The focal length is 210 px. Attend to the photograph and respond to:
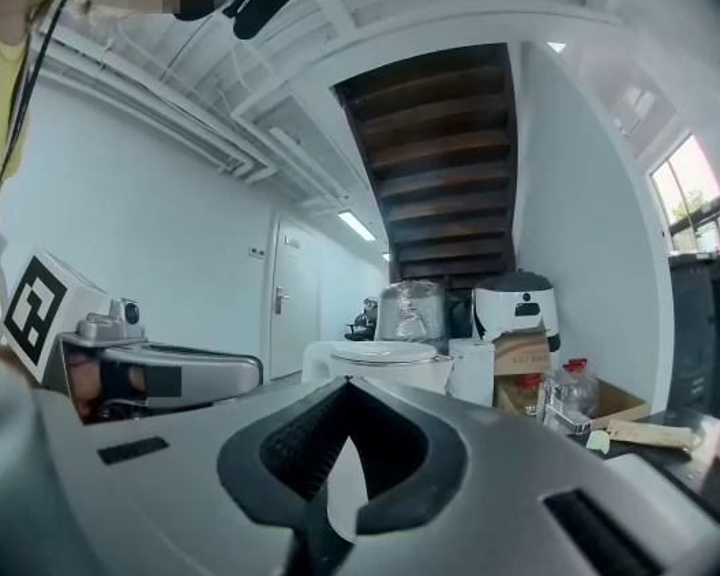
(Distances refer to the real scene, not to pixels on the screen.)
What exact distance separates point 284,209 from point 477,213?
7.778 feet

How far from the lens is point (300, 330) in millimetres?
2844

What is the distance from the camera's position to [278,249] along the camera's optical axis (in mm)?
2513

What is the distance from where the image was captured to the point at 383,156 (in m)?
1.620

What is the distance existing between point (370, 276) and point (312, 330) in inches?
100.40

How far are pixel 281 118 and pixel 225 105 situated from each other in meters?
0.542

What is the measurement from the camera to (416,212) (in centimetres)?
194.2

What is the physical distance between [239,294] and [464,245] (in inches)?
99.27

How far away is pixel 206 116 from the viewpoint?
1.119m

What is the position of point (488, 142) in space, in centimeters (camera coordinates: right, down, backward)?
(102.9, -112.9, -127.5)

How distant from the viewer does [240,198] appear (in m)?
1.978

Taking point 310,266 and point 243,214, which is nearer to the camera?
point 243,214

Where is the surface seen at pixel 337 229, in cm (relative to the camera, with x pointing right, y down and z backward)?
(-43.0, -112.4, -387.5)

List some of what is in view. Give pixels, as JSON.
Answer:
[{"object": "kettle", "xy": [381, 361]}]

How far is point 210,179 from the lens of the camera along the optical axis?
163.6 centimetres

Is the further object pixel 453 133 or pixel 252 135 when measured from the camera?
pixel 252 135

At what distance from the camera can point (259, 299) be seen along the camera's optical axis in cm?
222.8

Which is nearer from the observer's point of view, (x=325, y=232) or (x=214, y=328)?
(x=214, y=328)
